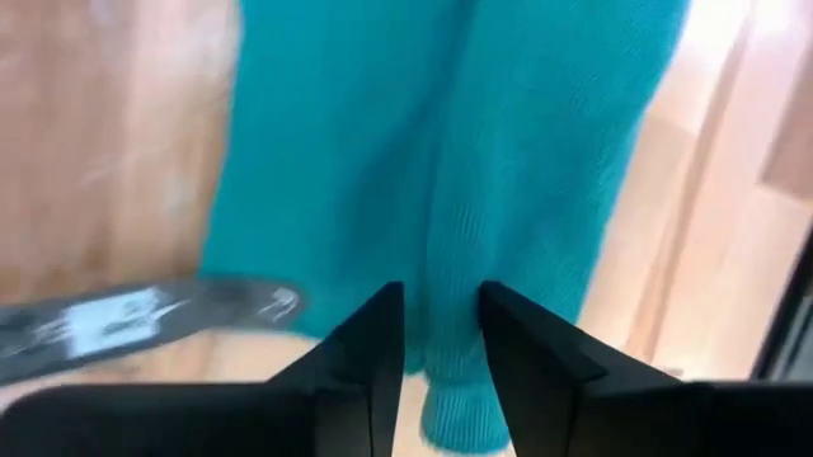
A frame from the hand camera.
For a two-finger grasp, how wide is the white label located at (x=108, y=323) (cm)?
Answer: Close to 1.3 cm.
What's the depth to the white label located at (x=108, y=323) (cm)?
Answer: Around 10.8 cm.
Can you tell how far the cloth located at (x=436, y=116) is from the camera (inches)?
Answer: Roughly 5.1 in.
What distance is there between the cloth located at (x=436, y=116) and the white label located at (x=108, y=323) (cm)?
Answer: approx 10.9 cm
